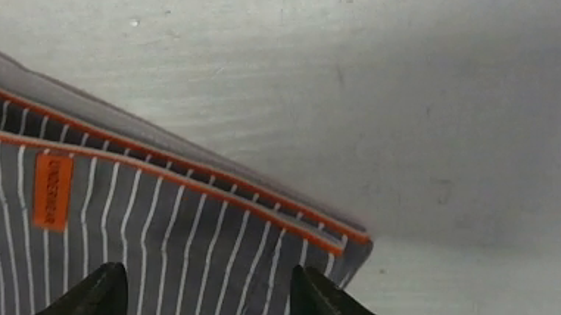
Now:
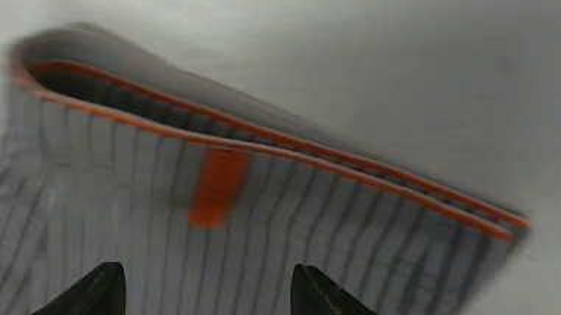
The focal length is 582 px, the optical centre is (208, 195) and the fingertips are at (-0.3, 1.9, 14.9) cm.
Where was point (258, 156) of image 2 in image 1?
[83, 160]
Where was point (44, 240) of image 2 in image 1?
out of view
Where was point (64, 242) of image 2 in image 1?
out of view
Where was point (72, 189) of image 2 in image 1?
out of view
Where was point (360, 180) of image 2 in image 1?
[186, 185]
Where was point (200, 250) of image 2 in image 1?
[44, 251]
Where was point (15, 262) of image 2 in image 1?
out of view
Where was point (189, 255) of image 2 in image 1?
[34, 255]
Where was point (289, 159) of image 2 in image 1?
[115, 163]
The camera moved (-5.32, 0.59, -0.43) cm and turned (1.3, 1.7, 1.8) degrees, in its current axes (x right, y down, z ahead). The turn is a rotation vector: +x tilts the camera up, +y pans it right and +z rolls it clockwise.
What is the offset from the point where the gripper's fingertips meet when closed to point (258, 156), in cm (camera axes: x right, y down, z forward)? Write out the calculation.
Same point in image 1: (83, 160)
Lens distortion: small
Without the rotation = (83, 160) rotated by (-1.3, -1.7, -1.8) degrees = (64, 177)
Disparity in x = 64 - 258 = -194 px
Pixels from centre = 64 - 208 = -144 px
Depth = (focal length * move right - pixels from centre * move ahead) / disparity = (582 * (-5.32) - (-144) * (-0.43)) / (-194) = (-3096.24 - 61.92) / (-194) = -3158.16 / (-194) = 16.3 cm
Right of the camera = (x - centre x) * depth / focal length = (258 - 208) * 16.3 / 582 = 1.4 cm
Down from the camera = (y - centre y) * depth / focal length = (156 - 195) * 16.3 / 582 = -1.1 cm
Offset = (right, down, depth) - fingertips = (1.4, -1.1, 16.3) - (-0.3, 1.9, 14.9) = (1.7, -3.0, 1.4) cm
Is that point where the fingertips would close? no
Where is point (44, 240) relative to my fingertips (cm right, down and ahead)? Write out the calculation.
Same point in image 1: out of view, so can't triangulate
Depth ~ 21.3 cm
Right of the camera = (x - centre x) * depth / focal length = (44 - 208) * 21.3 / 582 = -6.0 cm
Down from the camera = (y - centre y) * depth / focal length = (240 - 195) * 21.3 / 582 = 1.6 cm
Offset = (right, down, depth) - fingertips = (-6.0, 1.6, 21.3) - (-0.3, 1.9, 14.9) = (-5.7, -0.3, 6.4) cm
Is that point where the fingertips would close? no
